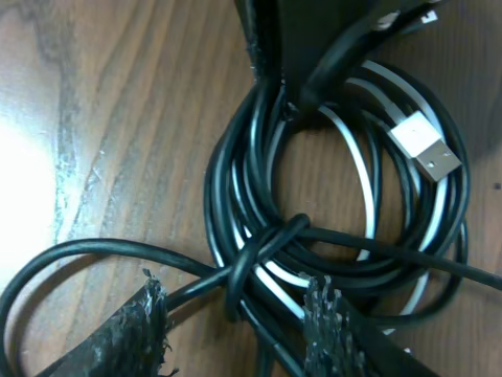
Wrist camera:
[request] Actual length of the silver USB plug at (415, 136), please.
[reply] About 2.5 cm, I think.
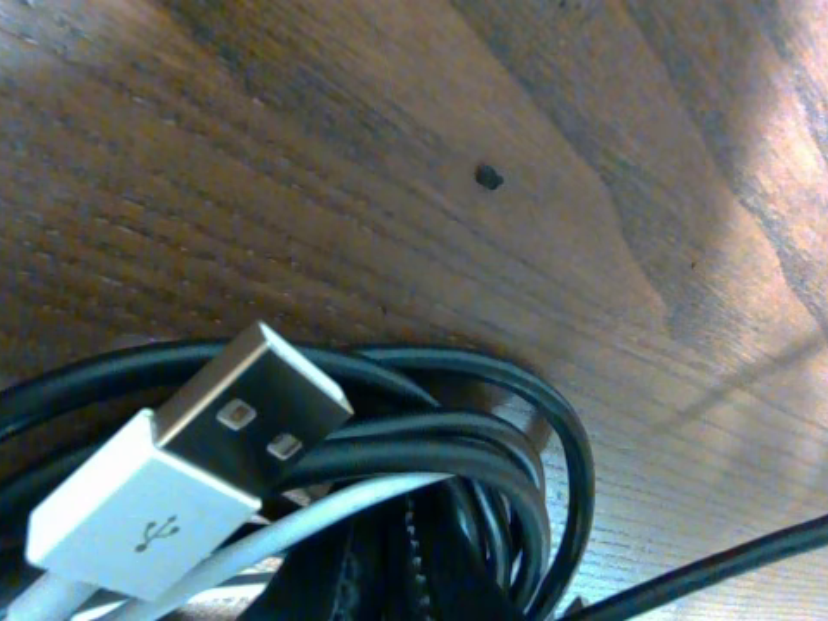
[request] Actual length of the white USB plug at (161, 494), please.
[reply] About 3.4 cm, I think.
